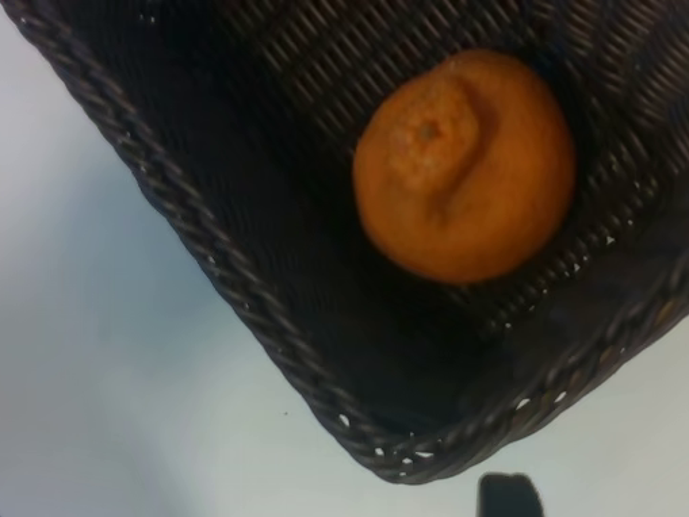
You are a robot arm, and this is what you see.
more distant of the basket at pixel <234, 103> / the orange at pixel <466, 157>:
basket
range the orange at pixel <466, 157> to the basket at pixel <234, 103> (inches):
5.4
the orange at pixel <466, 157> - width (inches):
3.7
